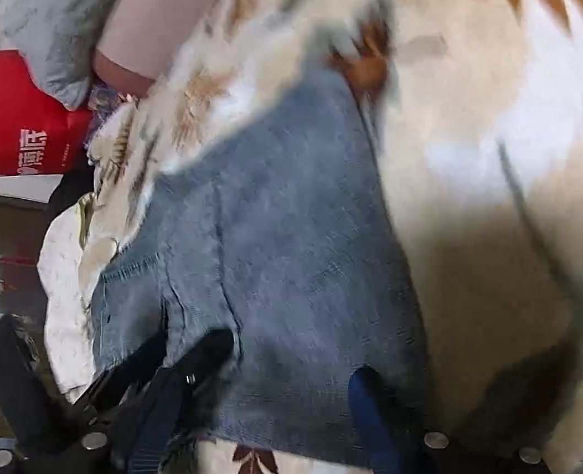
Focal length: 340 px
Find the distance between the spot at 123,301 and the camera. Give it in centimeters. 32 cm
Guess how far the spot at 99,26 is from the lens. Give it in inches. 21 in
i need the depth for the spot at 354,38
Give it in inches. 7 in
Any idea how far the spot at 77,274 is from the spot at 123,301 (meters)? 0.44 m
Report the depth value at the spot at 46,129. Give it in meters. 0.65 m
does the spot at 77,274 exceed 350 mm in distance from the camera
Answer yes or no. yes
